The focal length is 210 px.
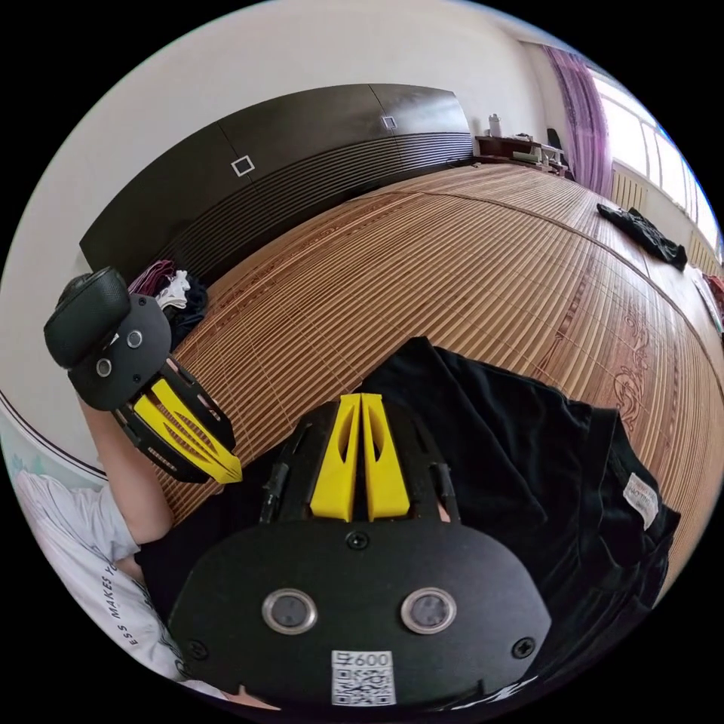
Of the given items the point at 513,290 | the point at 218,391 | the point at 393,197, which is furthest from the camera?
the point at 393,197

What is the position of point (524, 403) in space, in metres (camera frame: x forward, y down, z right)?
(0.244, 0.047, 0.225)

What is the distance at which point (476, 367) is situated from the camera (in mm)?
293

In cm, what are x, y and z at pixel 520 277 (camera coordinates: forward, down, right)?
(37.1, -20.7, 35.1)

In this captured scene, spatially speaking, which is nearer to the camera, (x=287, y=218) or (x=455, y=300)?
(x=455, y=300)

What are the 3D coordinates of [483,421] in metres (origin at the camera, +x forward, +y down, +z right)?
(0.254, 0.069, 0.160)

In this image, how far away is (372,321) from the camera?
1.424 ft

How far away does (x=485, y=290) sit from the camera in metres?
0.383

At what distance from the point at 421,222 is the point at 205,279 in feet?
4.333

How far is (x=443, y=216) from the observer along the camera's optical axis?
23.46 inches

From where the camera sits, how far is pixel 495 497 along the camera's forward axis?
202mm

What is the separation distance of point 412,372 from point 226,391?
1.421ft

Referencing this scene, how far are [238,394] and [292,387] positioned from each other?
0.151m

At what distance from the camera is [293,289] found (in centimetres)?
59.6

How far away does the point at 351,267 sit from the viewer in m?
0.577

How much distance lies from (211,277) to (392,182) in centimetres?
153.3

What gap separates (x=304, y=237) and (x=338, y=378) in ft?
2.635

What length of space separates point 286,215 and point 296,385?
1.358 m

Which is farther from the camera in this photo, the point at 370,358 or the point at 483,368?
the point at 370,358

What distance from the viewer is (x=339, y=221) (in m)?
0.833

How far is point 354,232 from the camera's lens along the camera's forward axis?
2.305 feet

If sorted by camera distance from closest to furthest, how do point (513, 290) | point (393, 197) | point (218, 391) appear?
point (513, 290), point (218, 391), point (393, 197)

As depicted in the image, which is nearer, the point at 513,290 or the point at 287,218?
the point at 513,290
